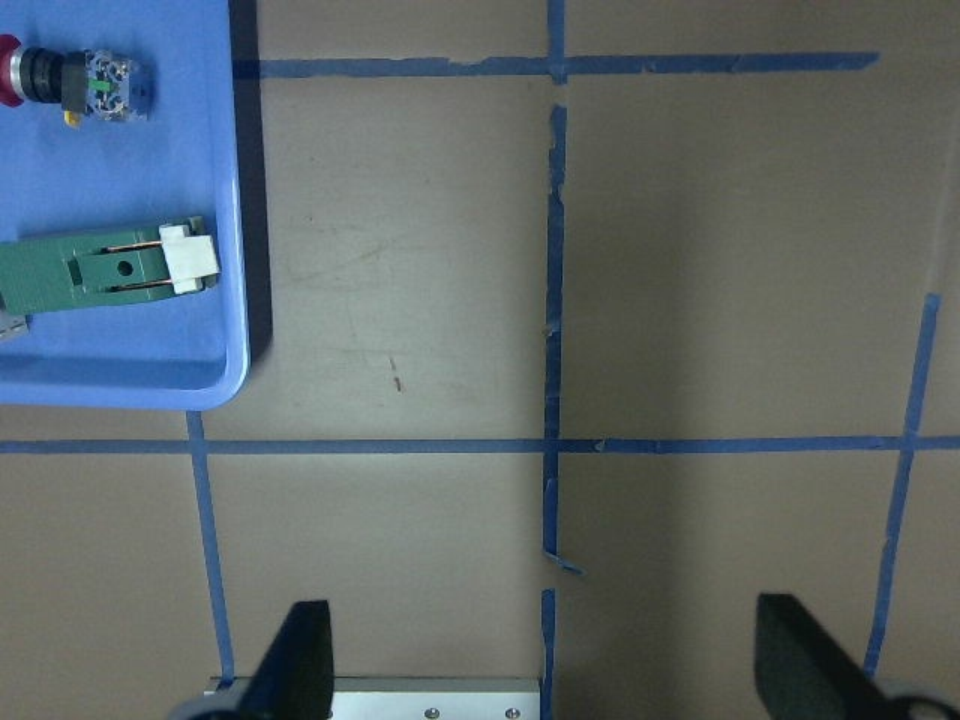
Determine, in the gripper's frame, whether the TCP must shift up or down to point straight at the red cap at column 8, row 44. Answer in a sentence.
To aim directly at the red cap at column 8, row 44, the end effector must shift, in its own frame, up.

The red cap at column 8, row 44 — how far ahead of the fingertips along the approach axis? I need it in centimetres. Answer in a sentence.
Ignoring sideways offset, the red cap at column 8, row 44 is ahead of the fingertips along the approach axis by 24.6 cm.

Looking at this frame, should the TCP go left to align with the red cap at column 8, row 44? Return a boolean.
True

